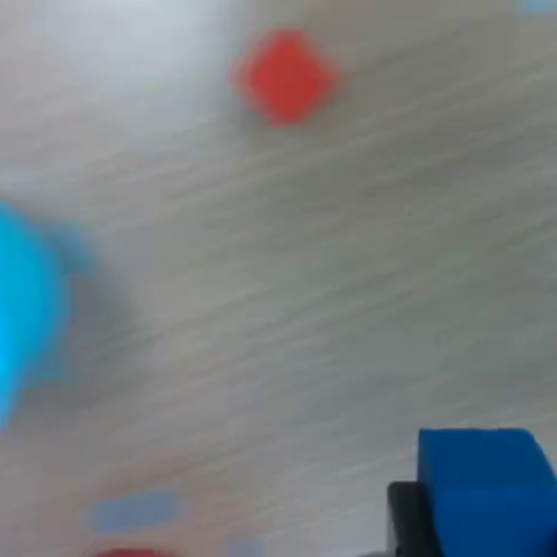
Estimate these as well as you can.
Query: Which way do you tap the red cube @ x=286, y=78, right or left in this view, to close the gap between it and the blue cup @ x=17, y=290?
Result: left
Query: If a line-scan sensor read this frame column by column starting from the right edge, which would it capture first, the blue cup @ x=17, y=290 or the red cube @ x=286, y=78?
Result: the red cube
